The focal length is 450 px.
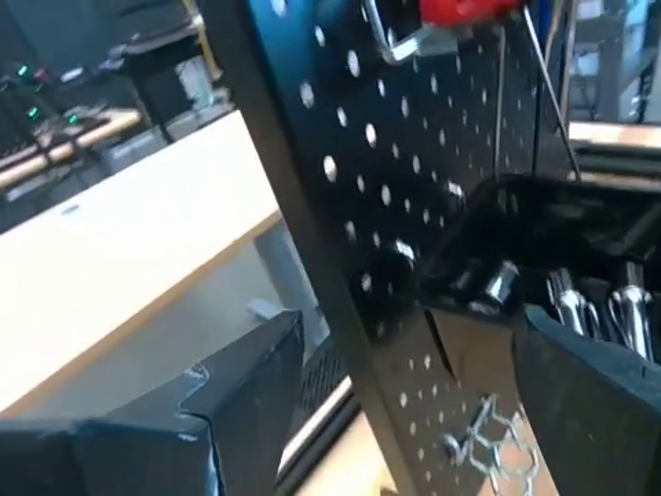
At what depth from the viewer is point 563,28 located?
11.11 inches

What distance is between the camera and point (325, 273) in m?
0.179

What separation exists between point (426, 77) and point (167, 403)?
0.180 meters

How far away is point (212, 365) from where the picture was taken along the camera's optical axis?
7.6 cm

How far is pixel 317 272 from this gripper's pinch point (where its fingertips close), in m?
0.078

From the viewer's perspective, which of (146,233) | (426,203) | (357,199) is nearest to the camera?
(357,199)

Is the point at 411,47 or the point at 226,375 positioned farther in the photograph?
the point at 411,47

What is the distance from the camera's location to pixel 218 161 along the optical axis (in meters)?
1.384

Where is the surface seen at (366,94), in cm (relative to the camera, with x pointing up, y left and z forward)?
(6.0, -1.5, 17.4)

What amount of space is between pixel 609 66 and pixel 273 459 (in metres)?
2.409

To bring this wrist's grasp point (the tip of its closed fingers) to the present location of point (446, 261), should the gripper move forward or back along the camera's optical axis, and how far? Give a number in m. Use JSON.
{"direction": "forward", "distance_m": 0.092}

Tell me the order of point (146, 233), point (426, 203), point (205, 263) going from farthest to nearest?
point (146, 233) > point (205, 263) > point (426, 203)

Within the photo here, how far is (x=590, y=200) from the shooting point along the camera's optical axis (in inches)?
7.83

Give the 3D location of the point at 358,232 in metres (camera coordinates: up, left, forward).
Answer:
(0.006, -0.012, 0.181)

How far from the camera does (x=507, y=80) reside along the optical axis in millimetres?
257

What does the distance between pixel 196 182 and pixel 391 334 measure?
1.188 m

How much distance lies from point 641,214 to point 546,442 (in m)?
0.150

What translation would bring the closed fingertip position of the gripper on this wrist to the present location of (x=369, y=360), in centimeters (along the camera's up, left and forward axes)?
(-3.1, 0.2, 9.3)

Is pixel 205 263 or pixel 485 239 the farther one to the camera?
pixel 205 263

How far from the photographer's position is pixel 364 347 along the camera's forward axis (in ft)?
0.648

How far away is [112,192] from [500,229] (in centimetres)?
146.2

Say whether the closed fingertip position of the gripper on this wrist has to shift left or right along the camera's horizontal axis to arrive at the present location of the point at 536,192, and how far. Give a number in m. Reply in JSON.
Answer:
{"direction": "right", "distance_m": 0.082}

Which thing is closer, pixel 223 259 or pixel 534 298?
pixel 534 298

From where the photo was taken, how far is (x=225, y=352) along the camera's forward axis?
79mm

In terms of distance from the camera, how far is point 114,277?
994 millimetres

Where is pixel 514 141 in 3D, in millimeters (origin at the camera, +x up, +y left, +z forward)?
(69, -118, 277)

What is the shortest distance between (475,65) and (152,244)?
3.199ft
